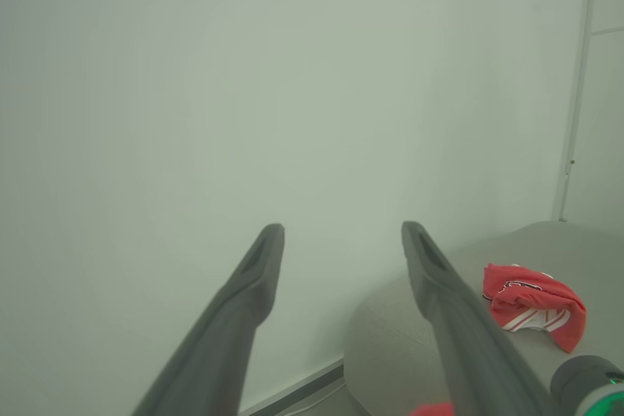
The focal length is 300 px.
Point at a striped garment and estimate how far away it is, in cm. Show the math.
Pixel: (533, 303)
Edge pixels: (524, 328), (544, 273)
Size in the image = sqrt((544 - 524)^2 + (328 - 273)^2) = 59 px
Actual size ≈ 10.3 cm
Distance from the camera = focal length * actual size / size in the image = 300 * 10.3 / 59 = 52.4 cm
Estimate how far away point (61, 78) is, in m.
0.40
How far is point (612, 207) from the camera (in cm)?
114.2
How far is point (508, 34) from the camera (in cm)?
103.2
